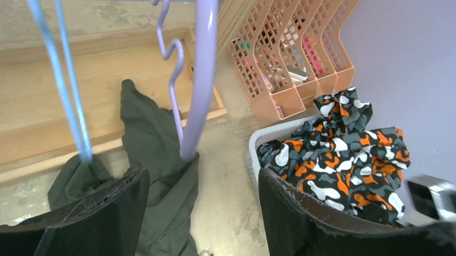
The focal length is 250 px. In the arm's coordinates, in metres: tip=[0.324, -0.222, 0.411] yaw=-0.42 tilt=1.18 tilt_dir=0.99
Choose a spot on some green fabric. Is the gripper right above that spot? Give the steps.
Green fabric: at (166, 249)
Spot straight below the gripper: (139, 201)
Error right in the picture ≈ 0.050 m
Error up in the picture ≈ -0.086 m
Picture right, in the arm's axes = (cos(yaw), sin(yaw)) = (cos(-0.42), sin(-0.42)) = (0.913, -0.408)
Picture up, in the arm's axes = (-sin(yaw), cos(yaw)) = (0.408, 0.913)
Move = error right × picture right + error up × picture up = 0.050 × (0.913, -0.408) + (-0.086) × (0.408, 0.913) = (0.011, -0.099) m
Goal = tip + move = (0.324, -0.222) + (0.011, -0.099) = (0.335, -0.321) m
Distance to move = √(0.011² + (-0.099)²) = 0.100 m
Lined up (within 0.02 m)? 0.100 ≥ 0.02, so no
